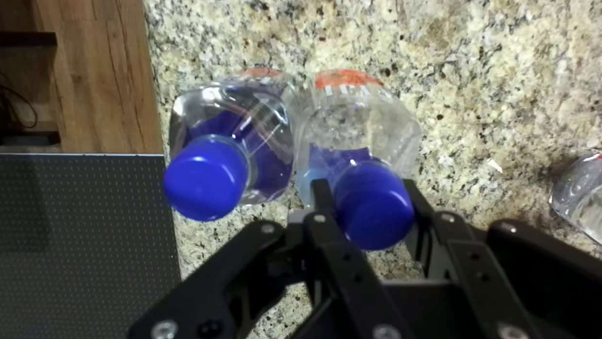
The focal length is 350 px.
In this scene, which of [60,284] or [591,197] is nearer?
[591,197]

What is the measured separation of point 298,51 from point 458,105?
14.1 cm

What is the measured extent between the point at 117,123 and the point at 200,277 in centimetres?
128.4

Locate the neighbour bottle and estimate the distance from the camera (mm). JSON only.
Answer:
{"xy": [236, 135], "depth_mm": 154}

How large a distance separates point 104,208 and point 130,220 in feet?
0.336

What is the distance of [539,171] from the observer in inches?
12.42

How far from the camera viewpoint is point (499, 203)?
32.8cm

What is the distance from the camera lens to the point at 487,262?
9.6 centimetres

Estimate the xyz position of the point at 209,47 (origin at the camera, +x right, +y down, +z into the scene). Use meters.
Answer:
(-0.075, -0.099, 0.290)

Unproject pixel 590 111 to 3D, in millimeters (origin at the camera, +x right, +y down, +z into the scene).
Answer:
(241, -49, 296)

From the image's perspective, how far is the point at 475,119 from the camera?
0.302m

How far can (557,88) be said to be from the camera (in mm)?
291

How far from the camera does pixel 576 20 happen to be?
0.897 ft

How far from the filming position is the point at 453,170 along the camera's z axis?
0.318 m

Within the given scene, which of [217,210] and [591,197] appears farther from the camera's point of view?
[591,197]

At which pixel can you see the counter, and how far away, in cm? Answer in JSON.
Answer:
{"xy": [497, 106], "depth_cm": 29.8}

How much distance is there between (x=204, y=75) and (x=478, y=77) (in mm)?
226

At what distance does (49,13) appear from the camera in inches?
43.29

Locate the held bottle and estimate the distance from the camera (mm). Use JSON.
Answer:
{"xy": [360, 130], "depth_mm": 165}

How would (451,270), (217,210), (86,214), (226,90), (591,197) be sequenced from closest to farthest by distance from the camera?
(451,270), (217,210), (226,90), (591,197), (86,214)
